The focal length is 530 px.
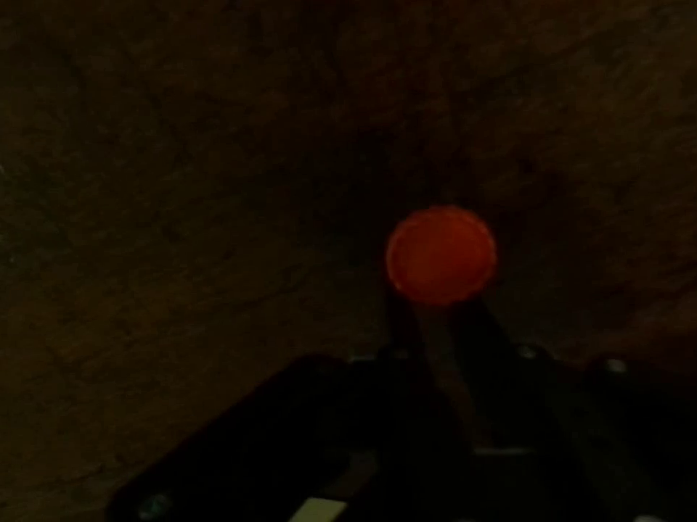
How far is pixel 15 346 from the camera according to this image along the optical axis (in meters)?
0.185

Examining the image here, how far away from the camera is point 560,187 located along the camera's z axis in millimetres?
146

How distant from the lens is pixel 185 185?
0.488ft

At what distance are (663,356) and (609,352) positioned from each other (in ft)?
0.059

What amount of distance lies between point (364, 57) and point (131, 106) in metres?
0.061

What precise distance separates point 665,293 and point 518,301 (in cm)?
4.4

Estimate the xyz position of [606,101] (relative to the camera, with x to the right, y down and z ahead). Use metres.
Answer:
(0.064, -0.040, 0.134)

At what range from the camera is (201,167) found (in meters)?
0.146

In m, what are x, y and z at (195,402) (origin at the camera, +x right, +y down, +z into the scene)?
(-0.057, 0.053, 0.197)

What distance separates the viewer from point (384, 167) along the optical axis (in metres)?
0.144

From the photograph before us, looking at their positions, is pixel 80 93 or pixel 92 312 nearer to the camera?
pixel 80 93

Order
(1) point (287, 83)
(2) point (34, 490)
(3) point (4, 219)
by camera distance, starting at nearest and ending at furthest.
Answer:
(1) point (287, 83) < (3) point (4, 219) < (2) point (34, 490)

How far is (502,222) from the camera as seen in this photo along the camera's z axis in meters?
0.152

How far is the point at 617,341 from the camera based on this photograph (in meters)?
0.176

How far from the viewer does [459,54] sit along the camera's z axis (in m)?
0.128

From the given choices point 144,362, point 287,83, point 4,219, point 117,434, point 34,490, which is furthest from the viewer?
point 34,490

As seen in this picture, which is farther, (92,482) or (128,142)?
(92,482)

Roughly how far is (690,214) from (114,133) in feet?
0.524

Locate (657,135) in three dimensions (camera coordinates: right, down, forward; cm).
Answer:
(7.9, -3.2, 13.9)

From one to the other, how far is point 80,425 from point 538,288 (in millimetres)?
179

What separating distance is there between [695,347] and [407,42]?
0.452ft

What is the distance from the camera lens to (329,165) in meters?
0.144

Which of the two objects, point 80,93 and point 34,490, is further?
point 34,490
